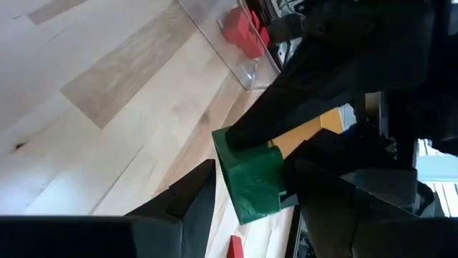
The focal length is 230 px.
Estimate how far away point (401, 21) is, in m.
0.082
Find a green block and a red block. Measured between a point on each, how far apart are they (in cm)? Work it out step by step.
Green block: at (252, 165), depth: about 9.0 cm
Red block: at (236, 21), depth: about 40.8 cm
Difference in the image plane: about 20.4 cm
Depth difference = 40.8 - 9.0 = 31.8 cm
Total distance = sqrt(difference in the image plane^2 + depth difference^2) = sqrt(20.4^2 + 31.8^2) = 37.8 cm
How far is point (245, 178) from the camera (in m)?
0.091
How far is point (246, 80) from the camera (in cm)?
46.3
